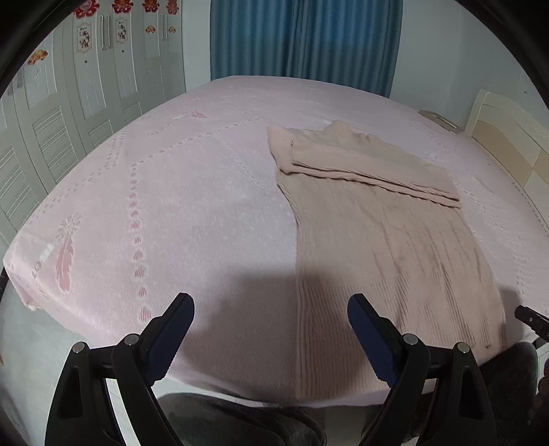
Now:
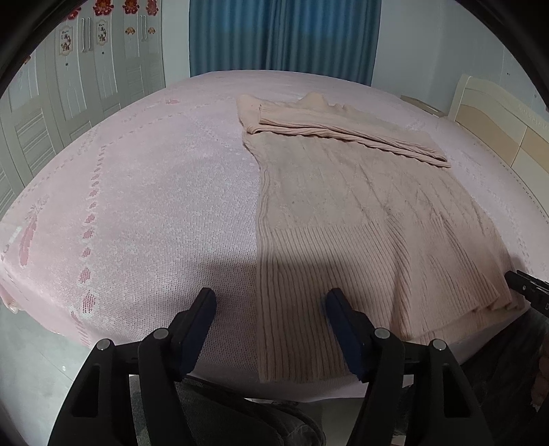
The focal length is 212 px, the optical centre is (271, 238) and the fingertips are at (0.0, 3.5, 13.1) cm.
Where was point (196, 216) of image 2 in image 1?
[245, 269]
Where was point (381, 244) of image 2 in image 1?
[389, 301]
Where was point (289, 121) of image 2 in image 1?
[320, 164]
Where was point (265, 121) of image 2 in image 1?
[298, 163]
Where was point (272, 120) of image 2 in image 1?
[305, 163]
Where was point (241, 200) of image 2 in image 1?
[283, 255]
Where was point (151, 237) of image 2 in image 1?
[207, 285]
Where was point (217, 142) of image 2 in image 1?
[253, 181]
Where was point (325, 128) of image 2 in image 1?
[351, 172]
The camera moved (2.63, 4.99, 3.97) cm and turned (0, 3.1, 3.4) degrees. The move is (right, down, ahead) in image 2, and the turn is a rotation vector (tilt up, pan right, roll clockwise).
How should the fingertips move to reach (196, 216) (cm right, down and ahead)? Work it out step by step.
In image 1: (245, 269)
Lens distortion: small
With the camera's turn undone = (245, 269) rotated by (0, -3.1, -3.4) degrees = (235, 271)
Disparity in y = 271 − 216 = 55 px
Pixels from centre = 271 − 238 = 33 px
Depth = (focal length × move down − pixels from centre × move ahead) ÷ disparity = (212 × 4.99 − 33 × 3.97) ÷ 55 = (1057.88 − 131.01) ÷ 55 = 926.87 ÷ 55 = 16.9 cm
Right of the camera ≈ -6.3 cm
Down from the camera ≈ -1.9 cm
Offset = (right, down, depth) − fingertips = (-6.3, -1.9, 16.9) − (0.0, 3.5, 13.1) = (-6.3, -5.4, 3.8) cm
Would closing now pinch that exact spot? no
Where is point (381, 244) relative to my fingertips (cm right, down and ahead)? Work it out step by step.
In image 1: (389, 301)
Lens distortion: too large to triangulate
Depth ≈ 14.5 cm
Right of the camera ≈ 8.3 cm
Down from the camera ≈ 0.5 cm
Offset = (right, down, depth) − fingertips = (8.3, 0.5, 14.5) − (0.0, 3.5, 13.1) = (8.3, -3.0, 1.4) cm
Would closing now pinch that exact spot? no
